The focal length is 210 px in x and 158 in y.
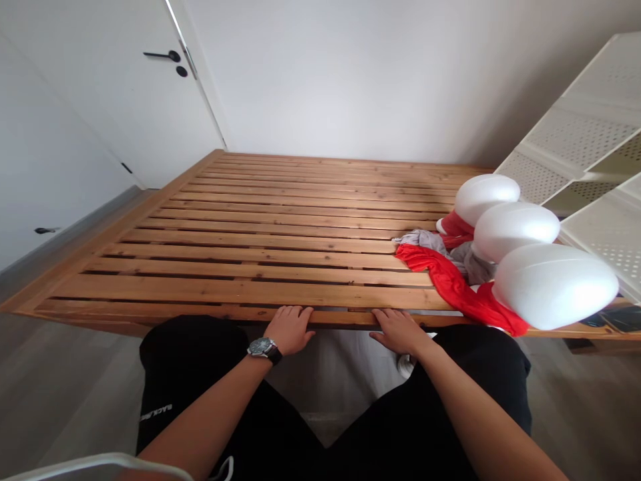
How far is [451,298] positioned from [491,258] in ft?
0.647

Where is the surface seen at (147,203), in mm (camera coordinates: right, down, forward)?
(-742, -212, 938)

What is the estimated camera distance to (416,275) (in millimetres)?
636

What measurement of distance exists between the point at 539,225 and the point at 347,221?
0.561m

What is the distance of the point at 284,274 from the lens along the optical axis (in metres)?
0.637

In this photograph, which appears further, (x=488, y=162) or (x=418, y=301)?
(x=488, y=162)

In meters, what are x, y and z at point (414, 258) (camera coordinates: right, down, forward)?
(0.311, 0.080, 0.666)

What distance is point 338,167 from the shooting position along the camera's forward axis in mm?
1224

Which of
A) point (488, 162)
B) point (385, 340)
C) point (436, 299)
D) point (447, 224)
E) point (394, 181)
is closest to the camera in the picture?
point (385, 340)

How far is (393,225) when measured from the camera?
826 mm

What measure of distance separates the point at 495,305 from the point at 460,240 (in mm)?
318

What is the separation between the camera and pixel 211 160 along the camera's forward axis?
1.239m

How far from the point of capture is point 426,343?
38.6 centimetres

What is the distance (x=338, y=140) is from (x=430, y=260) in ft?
3.935

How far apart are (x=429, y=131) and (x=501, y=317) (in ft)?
4.599

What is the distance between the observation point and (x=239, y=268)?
2.174 feet

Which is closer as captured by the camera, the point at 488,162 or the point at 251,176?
the point at 251,176

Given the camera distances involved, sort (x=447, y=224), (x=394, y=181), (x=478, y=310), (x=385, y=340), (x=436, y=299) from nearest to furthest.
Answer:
(x=385, y=340)
(x=478, y=310)
(x=436, y=299)
(x=447, y=224)
(x=394, y=181)

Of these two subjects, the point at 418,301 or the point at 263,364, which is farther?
the point at 418,301

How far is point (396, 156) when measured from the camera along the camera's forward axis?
1.355 meters

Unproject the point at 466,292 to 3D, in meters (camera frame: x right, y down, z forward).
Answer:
(0.406, 0.193, 0.553)

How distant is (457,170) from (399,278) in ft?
3.782

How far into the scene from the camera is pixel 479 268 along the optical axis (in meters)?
0.600
